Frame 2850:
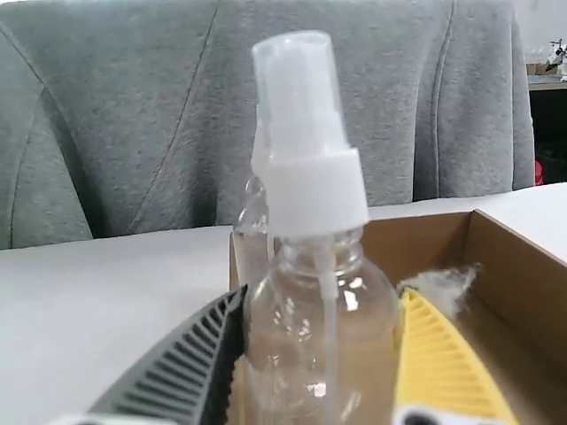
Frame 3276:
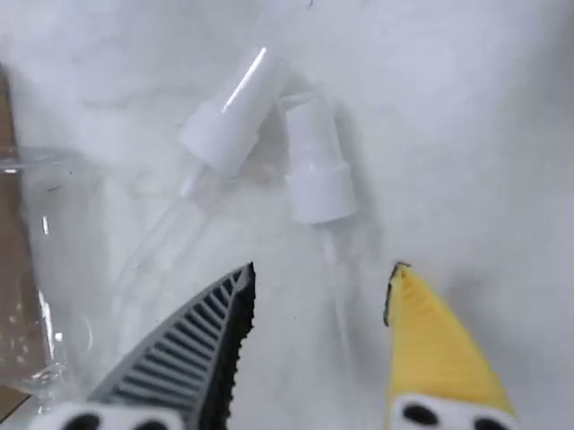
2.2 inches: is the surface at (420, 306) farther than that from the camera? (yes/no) Yes
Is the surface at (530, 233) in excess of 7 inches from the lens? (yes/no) No
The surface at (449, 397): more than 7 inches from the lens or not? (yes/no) No
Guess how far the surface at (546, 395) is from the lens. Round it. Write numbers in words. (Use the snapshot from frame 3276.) Six inches
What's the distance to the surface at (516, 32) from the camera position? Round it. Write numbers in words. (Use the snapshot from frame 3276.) Five inches
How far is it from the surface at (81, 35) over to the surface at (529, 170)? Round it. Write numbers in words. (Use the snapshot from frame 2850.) Eighteen inches
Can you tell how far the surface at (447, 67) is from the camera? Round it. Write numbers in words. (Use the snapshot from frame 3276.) Five inches
